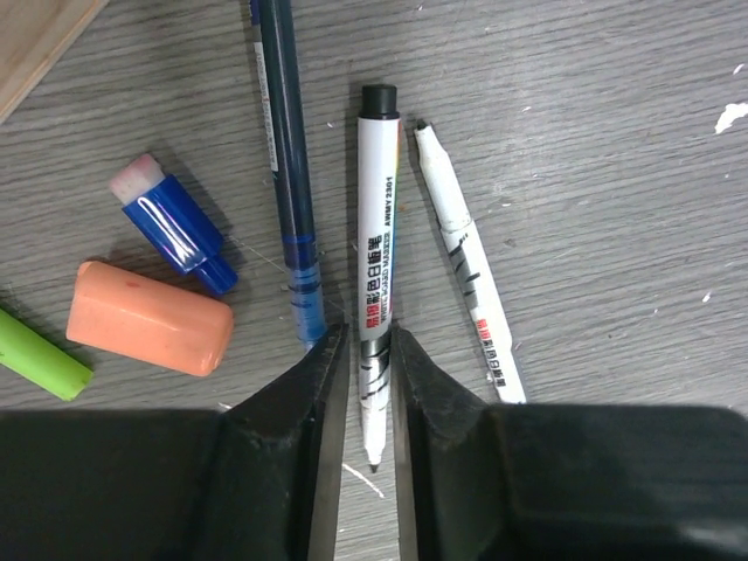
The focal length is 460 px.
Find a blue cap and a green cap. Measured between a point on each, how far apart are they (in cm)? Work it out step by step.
Blue cap: at (175, 228), depth ≈ 11.7 cm
Green cap: at (41, 360), depth ≈ 13.2 cm
Offset in the image plane ≈ 5.9 cm
Depth offset = 13.2 − 11.7 = 1.5 cm
Distance = √(offset in the image plane² + depth offset²) = √(5.9² + 1.5²) = 6.1 cm
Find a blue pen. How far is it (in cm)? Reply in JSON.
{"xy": [286, 152], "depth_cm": 11.5}
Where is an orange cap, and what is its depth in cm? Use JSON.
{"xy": [150, 318], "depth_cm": 12.2}
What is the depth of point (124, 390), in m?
0.15
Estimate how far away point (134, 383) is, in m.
0.15
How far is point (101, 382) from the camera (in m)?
0.15
